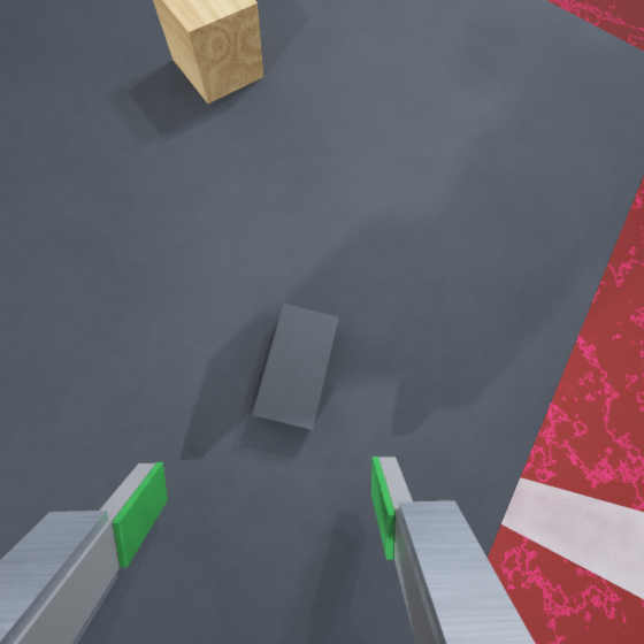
Q: Need to know how much deeper the cube at (214,43) is than the block at (296,367). In centimetres, please.
A: 2.3 cm.
Q: Quick one: how much further out is point (513,86) than point (301,362)?
a: 13.1 cm
b: 3.8 cm
c: 7.0 cm
d: 24.4 cm
A: c
Q: Guess how far point (162,389) is from the lens.
a: 8.7 cm
b: 15.1 cm
A: b
